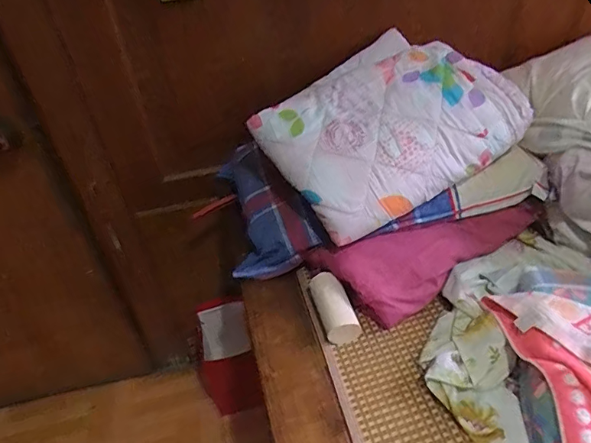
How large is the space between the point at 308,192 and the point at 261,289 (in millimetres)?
219

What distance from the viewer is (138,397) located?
55.42 inches

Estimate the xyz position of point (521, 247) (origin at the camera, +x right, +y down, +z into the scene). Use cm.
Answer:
(45.2, 5.1, 90.5)

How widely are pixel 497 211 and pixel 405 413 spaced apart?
1.433 feet

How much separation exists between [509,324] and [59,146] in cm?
94.6

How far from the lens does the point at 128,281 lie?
1.268 metres

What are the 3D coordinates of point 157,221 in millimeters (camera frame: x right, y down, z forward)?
(-349, 1, 1145)

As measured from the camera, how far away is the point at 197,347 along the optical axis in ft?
4.756

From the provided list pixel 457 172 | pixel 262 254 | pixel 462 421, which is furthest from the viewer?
pixel 262 254

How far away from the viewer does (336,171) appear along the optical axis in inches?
31.37

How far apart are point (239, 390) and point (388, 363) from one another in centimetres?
76.8

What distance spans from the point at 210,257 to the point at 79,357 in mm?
509

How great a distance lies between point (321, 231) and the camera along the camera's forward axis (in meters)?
0.830

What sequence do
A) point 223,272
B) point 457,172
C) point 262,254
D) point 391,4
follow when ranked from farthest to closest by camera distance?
point 223,272 → point 391,4 → point 262,254 → point 457,172

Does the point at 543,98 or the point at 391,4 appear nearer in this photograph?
the point at 543,98

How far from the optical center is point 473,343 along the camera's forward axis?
2.345 ft

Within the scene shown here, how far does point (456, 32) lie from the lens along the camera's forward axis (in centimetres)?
112.3

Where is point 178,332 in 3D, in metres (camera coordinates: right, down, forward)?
(-0.362, 0.345, 1.400)

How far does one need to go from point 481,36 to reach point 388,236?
2.126 ft

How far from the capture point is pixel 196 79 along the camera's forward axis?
99.7cm

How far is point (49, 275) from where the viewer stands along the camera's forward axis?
120.9cm

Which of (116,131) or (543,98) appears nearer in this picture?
(543,98)

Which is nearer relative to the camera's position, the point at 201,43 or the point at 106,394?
the point at 201,43
